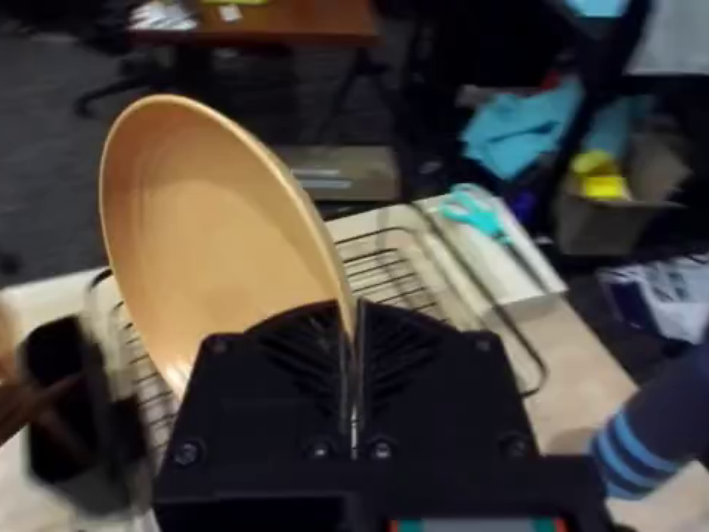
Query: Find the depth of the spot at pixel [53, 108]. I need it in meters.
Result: 2.396 meters.
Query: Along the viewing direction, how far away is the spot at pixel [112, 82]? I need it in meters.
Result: 2.590 meters from the camera.
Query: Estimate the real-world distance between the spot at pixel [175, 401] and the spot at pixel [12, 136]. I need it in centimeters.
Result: approx 218.1 centimeters
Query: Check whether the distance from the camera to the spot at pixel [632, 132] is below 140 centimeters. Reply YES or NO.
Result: NO
